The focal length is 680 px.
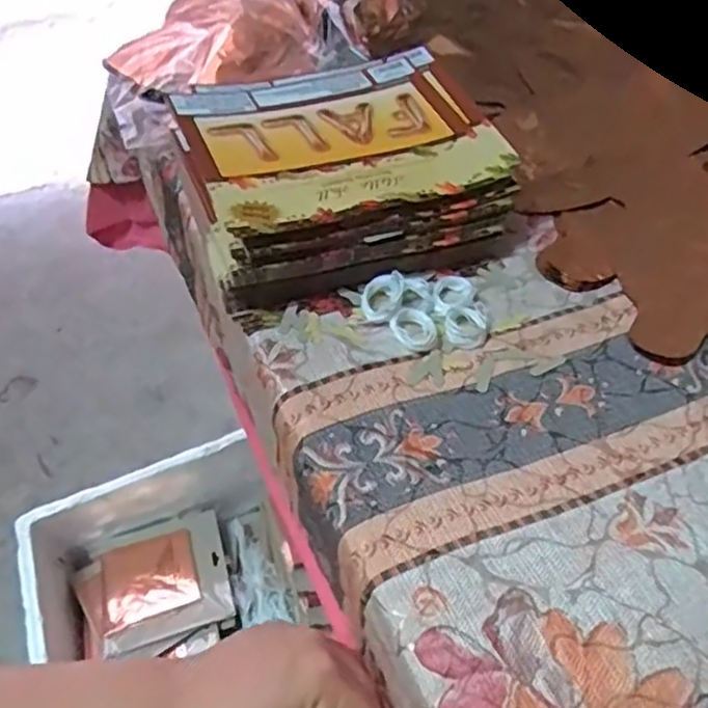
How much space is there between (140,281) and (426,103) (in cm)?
105.7

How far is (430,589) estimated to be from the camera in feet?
1.10

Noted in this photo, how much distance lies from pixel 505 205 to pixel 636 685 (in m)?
0.29

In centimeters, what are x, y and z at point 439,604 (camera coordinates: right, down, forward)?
(4.2, 12.2, 33.1)

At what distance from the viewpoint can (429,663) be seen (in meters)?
0.32

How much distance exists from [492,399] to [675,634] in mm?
155

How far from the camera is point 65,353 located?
1.39 metres

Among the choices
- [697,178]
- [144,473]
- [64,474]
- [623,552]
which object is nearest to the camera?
[623,552]

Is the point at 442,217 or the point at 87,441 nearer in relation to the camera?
the point at 442,217

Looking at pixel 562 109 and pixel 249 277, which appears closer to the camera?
pixel 249 277

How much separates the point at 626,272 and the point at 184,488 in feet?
2.25

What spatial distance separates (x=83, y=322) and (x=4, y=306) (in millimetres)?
180

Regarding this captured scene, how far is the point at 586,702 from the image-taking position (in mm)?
306

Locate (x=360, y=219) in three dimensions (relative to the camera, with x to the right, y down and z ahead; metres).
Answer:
(0.004, -0.084, 0.429)

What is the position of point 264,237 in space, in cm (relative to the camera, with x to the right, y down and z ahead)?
(-5.4, -7.0, 40.7)

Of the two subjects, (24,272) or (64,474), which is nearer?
(64,474)

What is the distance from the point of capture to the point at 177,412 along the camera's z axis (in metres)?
1.28

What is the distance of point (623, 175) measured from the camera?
54.0cm

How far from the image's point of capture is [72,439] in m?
1.26

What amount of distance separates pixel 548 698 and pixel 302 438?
0.18 meters

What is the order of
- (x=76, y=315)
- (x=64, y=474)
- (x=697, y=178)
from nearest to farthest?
(x=697, y=178) < (x=64, y=474) < (x=76, y=315)

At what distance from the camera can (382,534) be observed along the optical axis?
35.3cm

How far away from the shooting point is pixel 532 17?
2.205 ft
